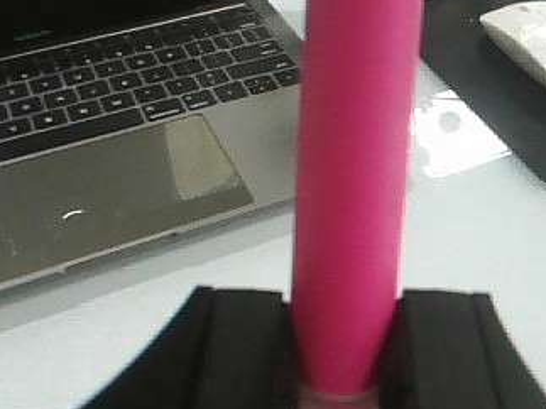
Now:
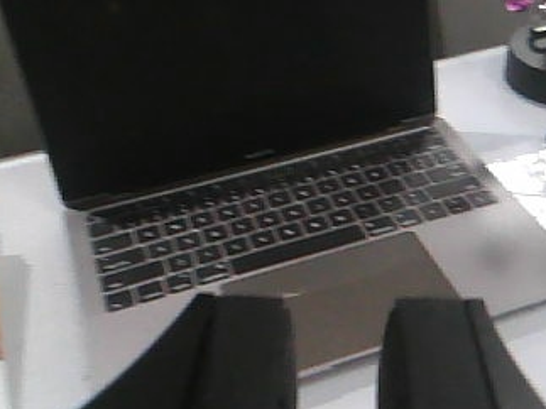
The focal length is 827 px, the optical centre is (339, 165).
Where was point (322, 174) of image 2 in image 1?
[104, 57]
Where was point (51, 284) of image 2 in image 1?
out of view
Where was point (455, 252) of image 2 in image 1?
[247, 134]
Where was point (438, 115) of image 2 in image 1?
out of view
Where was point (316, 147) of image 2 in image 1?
[104, 28]
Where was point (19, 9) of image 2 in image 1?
out of view
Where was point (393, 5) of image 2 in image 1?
out of view
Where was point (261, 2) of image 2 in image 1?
out of view
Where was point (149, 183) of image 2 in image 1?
out of view
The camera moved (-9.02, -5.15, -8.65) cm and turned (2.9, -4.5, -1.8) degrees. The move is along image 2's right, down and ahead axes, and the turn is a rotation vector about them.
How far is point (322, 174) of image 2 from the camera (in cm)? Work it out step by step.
Same point in image 1: (104, 57)
Lens distortion: small
Corrected for the turn = (104, 57) rotated by (-2.9, 4.5, 1.8) degrees = (177, 95)
Disparity in x = 177 - 322 = -145 px
Pixels from centre = 177 - 339 = -162 px
Depth = (focal length · move right - pixels from centre · move ahead) / disparity = (827 · (-9.02) - (-162) · (-8.65)) / (-145) = (-7459.54 - 1401.3) / (-145) = -8860.84 / (-145) = 61.1 cm
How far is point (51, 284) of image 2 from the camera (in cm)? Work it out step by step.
Same point in image 1: out of view, so can't triangulate
Estimated depth ≈ 54.7 cm
